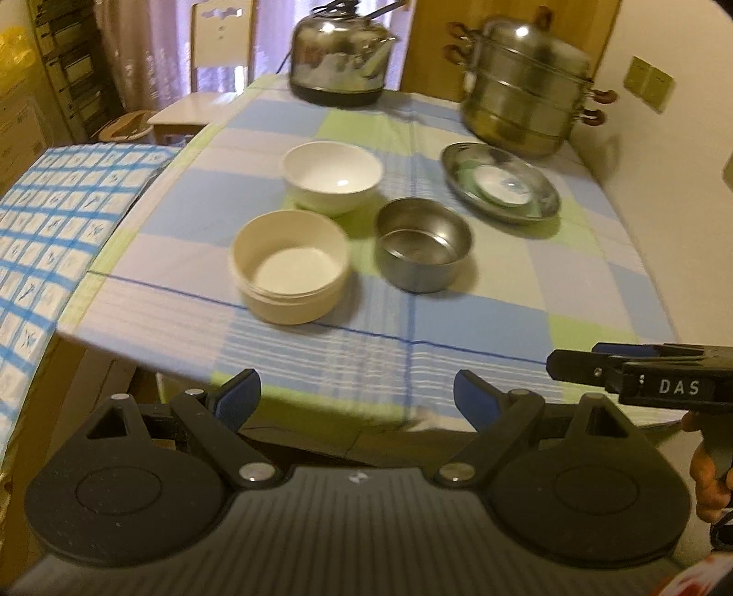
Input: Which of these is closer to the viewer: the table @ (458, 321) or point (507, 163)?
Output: The table @ (458, 321).
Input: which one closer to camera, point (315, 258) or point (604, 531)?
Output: Point (604, 531).
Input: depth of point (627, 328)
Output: 14.7 in.
